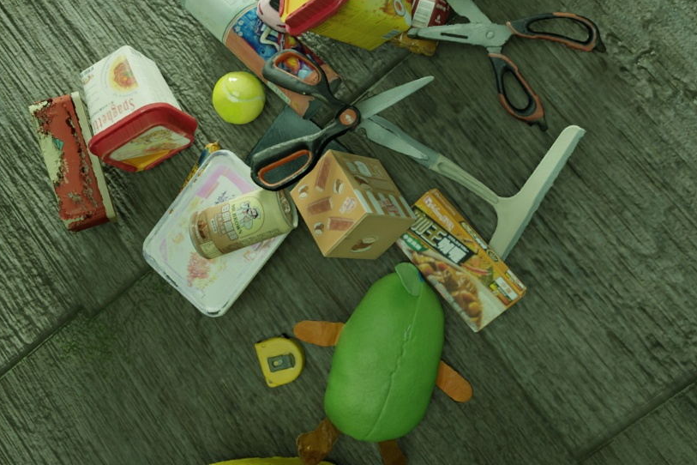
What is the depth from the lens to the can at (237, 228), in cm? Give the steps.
Edges: (191, 238), (294, 204)
Physical span parallel to the image plane ≈ 12.5 cm
Span in the image = √((294 - 191)² + (238 - 204)²) = 108 px
Focal length ≈ 790 px
Depth = focal length · physical span / span in the image = 790 · 12.5 / 108 = 91.4 cm
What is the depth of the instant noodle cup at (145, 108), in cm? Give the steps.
Edges: (98, 61), (161, 162)
Physical span parallel to the image plane ≈ 14.9 cm
Span in the image = √((161 - 98)² + (162 - 61)²) = 119 px
Depth = focal length · physical span / span in the image = 790 · 14.9 / 119 = 98.9 cm
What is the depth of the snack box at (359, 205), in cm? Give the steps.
Edges: (321, 157), (384, 252)
Physical span parallel to the image plane ≈ 12.9 cm
Span in the image = √((384 - 321)² + (252 - 157)²) = 114 px
Depth = focal length · physical span / span in the image = 790 · 12.9 / 114 = 89.4 cm
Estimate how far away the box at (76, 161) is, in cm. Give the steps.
Edges: (54, 97), (92, 226)
Physical span parallel to the image plane ≈ 17.1 cm
Span in the image = √((92 - 54)² + (226 - 97)²) = 134 px
Depth = focal length · physical span / span in the image = 790 · 17.1 / 134 = 100.8 cm
